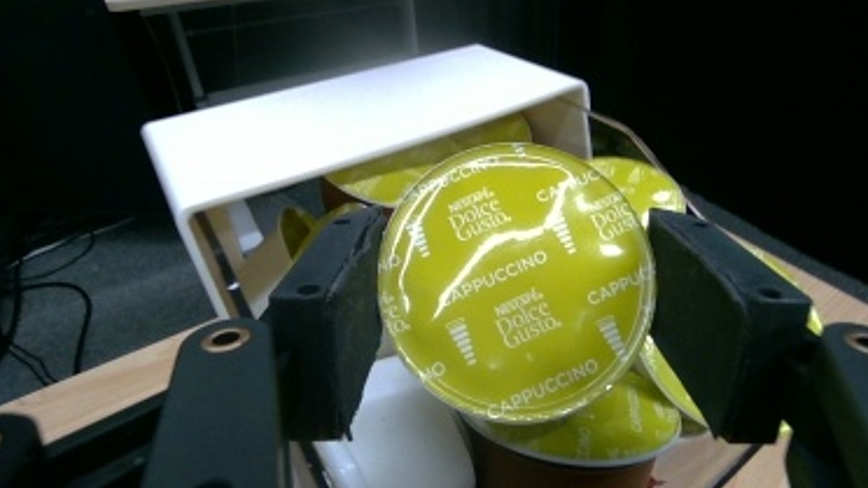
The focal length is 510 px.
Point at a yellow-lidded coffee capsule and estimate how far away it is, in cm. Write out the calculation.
Position in the image: (514, 288)
Edge pixels: (420, 378), (613, 185)
Size in pixels = √((613 - 420)² + (378 - 185)²) = 273 px
True size ≈ 4.9 cm
Depth = focal length × true size / size in pixels = 510 × 4.9 / 273 = 9.2 cm
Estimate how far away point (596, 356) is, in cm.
8.4
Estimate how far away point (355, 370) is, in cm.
7.9
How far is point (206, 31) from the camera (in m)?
1.40
